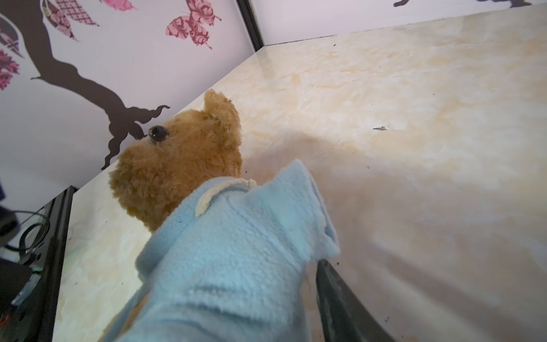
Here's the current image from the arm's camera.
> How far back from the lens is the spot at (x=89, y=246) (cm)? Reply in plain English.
It's 30.3 centimetres away.
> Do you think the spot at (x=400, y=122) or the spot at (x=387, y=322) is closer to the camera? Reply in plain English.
the spot at (x=387, y=322)
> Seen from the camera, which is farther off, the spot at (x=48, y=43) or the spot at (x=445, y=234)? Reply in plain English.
It's the spot at (x=48, y=43).
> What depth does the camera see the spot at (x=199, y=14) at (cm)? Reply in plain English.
It's roughly 60.2 centimetres from the lens.
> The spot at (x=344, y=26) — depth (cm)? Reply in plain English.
That's 49.9 centimetres.
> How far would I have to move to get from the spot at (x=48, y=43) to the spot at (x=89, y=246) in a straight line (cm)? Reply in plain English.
Straight line: 44.4 centimetres.
